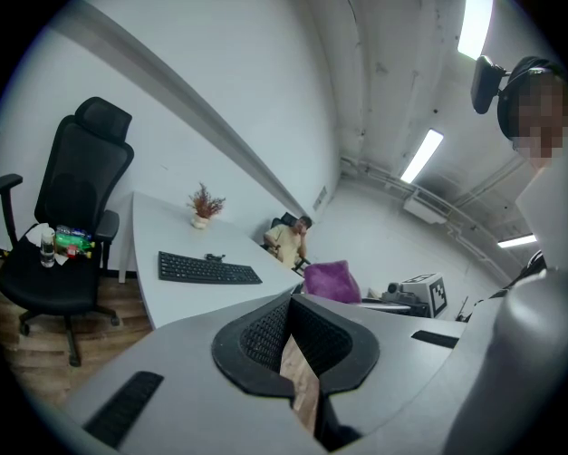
Point (x=334, y=281) or point (x=346, y=189): which one is nearer the camera?
=> point (x=334, y=281)
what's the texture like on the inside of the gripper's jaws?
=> they're covered in a bumpy, grid-like black texture.
Point (x=325, y=211) and point (x=218, y=267): which of them is farther from the lens?
=> point (x=325, y=211)
How far away does the keyboard at (x=209, y=267) sit from the point where this was shot?
=> 0.493 m
How far does the camera sit from the spot at (x=332, y=281)?
=> 0.185 m
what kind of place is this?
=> it looks like an office with white walls, desks and rolling chairs.
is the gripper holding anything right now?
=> no, there's nothing between its black jaws.
